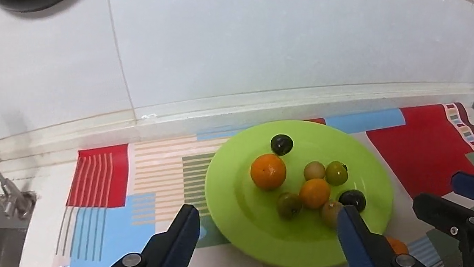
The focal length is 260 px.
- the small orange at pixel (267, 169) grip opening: 40 millimeters
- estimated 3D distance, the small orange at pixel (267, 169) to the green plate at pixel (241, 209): 52 millimeters
